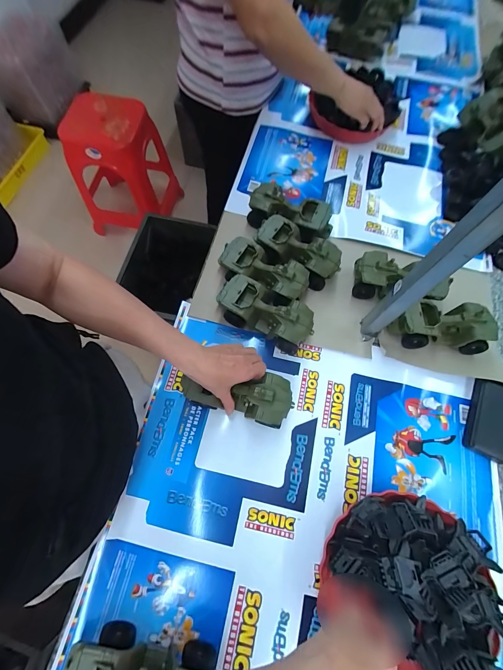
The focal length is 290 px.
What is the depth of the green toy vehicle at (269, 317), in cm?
55.0
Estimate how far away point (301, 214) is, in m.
0.597
